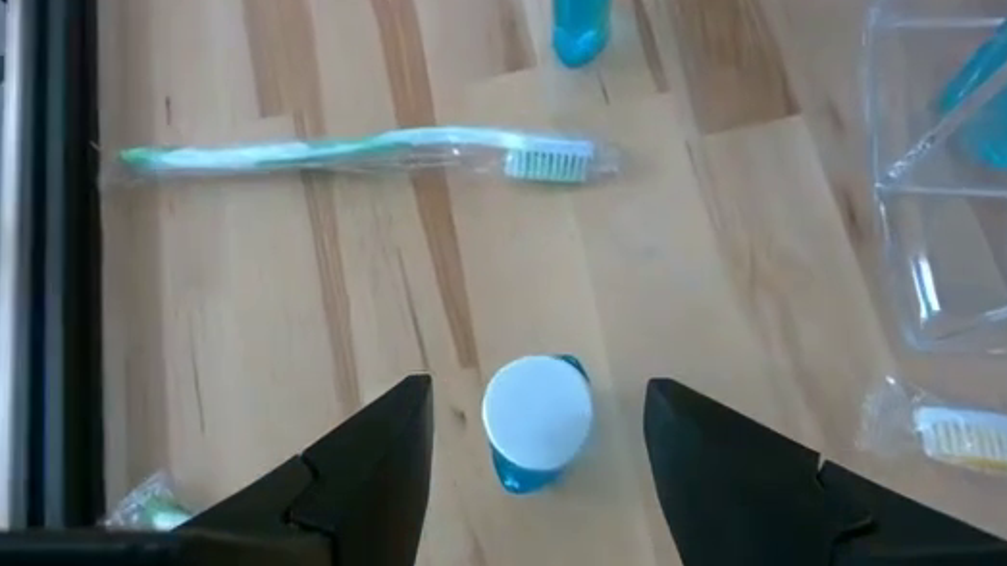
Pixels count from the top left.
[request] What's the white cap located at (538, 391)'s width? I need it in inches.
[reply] 0.9 inches
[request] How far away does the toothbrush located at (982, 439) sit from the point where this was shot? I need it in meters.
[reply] 0.190 meters
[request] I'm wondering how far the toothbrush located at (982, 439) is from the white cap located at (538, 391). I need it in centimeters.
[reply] 15.8 centimeters
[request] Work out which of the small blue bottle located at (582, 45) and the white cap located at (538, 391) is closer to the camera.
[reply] The white cap
